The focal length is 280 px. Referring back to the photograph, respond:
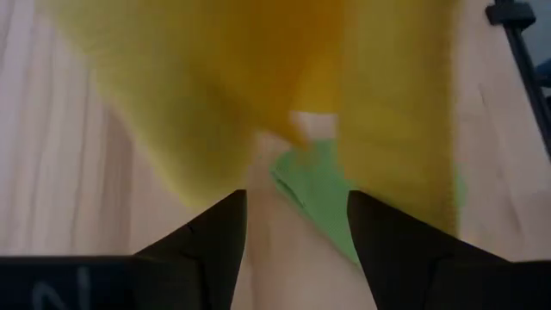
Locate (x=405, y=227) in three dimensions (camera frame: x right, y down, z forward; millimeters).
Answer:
(34, 18, 73)

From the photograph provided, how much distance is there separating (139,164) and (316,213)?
0.180 meters

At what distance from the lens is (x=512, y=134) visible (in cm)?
31.3

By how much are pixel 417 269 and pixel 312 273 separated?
21.3 centimetres

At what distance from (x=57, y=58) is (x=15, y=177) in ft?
0.435

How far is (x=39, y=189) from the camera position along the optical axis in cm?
26.2

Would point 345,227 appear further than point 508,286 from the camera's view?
Yes

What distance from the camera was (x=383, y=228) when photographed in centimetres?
7.8

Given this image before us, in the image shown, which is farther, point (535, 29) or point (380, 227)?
point (535, 29)

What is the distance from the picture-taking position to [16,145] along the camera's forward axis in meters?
0.272

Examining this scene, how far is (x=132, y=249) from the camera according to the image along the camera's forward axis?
0.836ft

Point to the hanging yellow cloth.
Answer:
[216, 96]

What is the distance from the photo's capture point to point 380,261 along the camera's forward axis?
0.267ft

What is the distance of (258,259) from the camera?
0.261 metres

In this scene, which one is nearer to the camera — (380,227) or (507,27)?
(380,227)

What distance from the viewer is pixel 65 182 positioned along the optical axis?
0.873 feet

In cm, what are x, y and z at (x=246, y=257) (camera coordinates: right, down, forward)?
(-2.9, 9.2, 26.0)

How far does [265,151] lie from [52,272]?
256mm
